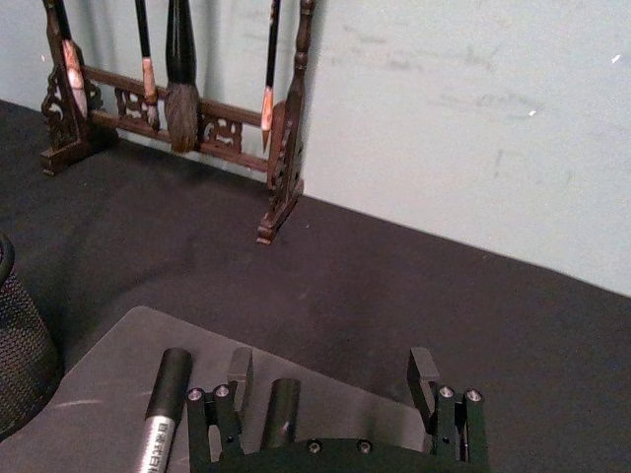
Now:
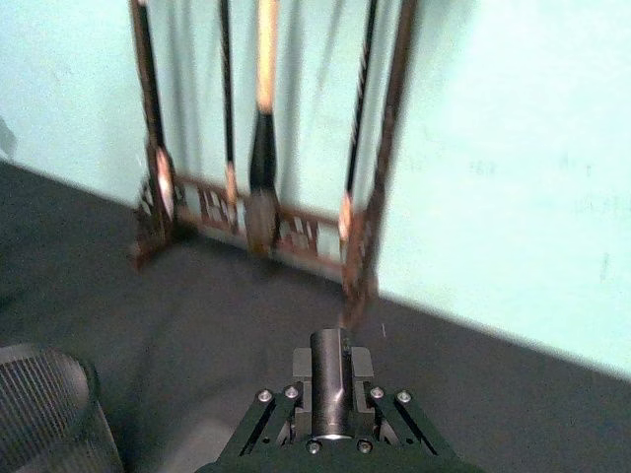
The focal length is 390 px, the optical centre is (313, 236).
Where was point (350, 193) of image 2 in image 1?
[270, 84]
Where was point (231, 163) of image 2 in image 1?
[146, 56]
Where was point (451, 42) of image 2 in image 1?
out of view
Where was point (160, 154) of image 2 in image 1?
[66, 45]
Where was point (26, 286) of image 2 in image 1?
out of view
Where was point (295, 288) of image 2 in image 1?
[222, 189]
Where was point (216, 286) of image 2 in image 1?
[141, 189]
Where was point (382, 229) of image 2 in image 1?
[305, 128]
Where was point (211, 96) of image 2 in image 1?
out of view
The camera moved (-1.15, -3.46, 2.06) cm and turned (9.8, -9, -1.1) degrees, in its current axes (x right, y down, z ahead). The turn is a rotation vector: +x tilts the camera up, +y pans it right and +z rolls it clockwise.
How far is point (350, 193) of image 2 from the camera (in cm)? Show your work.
Same point in image 1: (270, 84)
Lens distortion: small
Corrected for the turn = (270, 84) rotated by (-9.8, 9, 1.1) degrees = (334, 157)
Disparity in y = 157 − 193 = -36 px
Pixels from centre = 157 − 236 = -79 px
Depth = (focal length × move down − pixels from centre × move ahead) ÷ disparity = (390 × (-3.46) − (-79) × 2.06) ÷ (-36) = (-1349.4 − (-162.74)) ÷ (-36) = -1186.66 ÷ (-36) = 33.0 cm
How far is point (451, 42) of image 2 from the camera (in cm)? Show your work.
Same point in image 1: out of view, so can't triangulate
Depth by eye ≈ 29.6 cm
